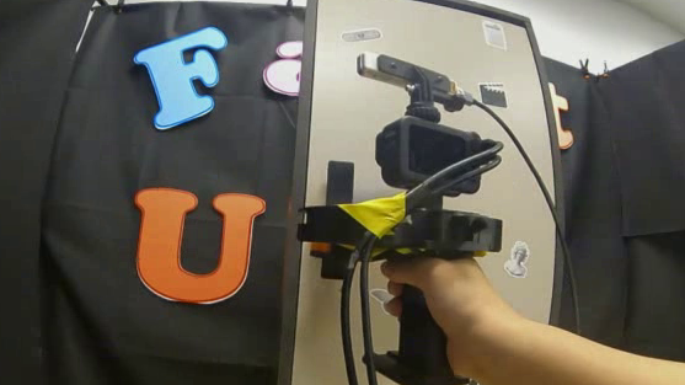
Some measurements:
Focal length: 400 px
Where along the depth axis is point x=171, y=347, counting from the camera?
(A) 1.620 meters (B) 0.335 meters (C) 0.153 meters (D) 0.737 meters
D
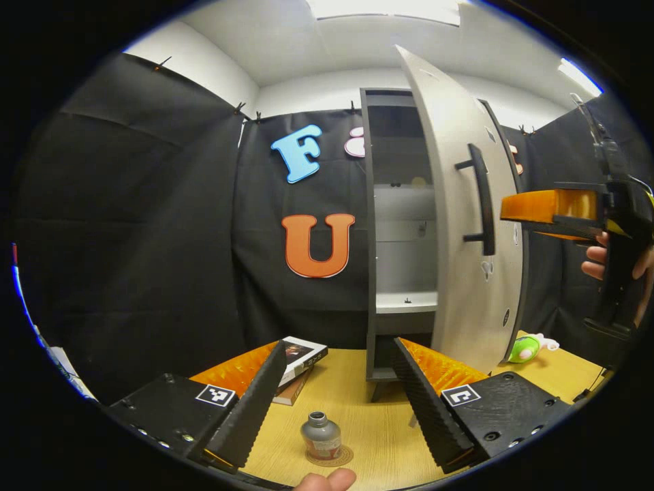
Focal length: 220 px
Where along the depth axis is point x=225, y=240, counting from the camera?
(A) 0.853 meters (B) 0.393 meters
A
